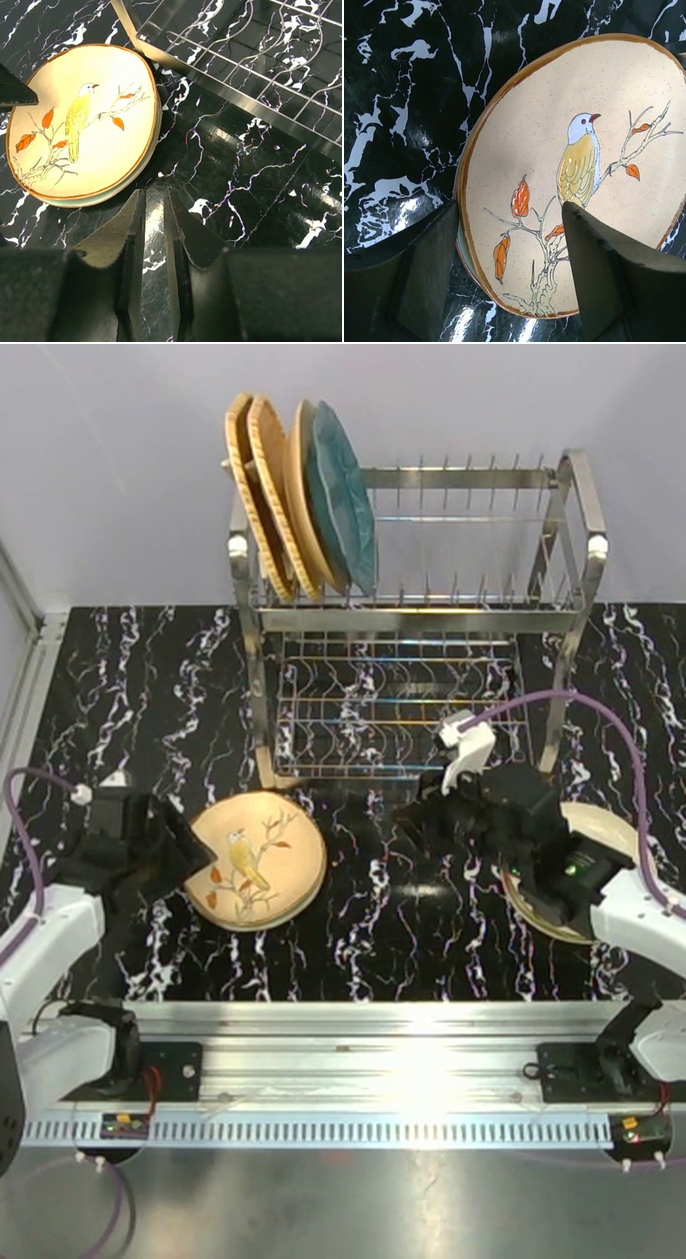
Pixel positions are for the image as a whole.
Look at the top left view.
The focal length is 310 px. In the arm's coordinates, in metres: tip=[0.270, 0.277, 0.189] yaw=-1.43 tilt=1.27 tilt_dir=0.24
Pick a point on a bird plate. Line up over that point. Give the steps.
Bird plate: at (84, 117)
Going straight down, the gripper lands at: (208, 240)
Offset right in the picture ~ -0.136 m
Offset up in the picture ~ 0.147 m
Picture right, in the arm's axes = (cos(yaw), sin(yaw)) = (cos(-1.43), sin(-1.43)) = (0.140, -0.990)
Picture up, in the arm's axes = (-sin(yaw), cos(yaw)) = (0.990, 0.140)
Move = offset right * picture right + offset up * picture up = -0.136 * (0.140, -0.990) + 0.147 * (0.990, 0.140) = (0.126, 0.155) m
Goal = tip + move = (0.270, 0.277) + (0.126, 0.155) = (0.396, 0.432) m
Distance to move = sqrt(0.126**2 + 0.155**2) = 0.200 m
Lined up already (within 0.02 m)? 0.200 >= 0.02, so no
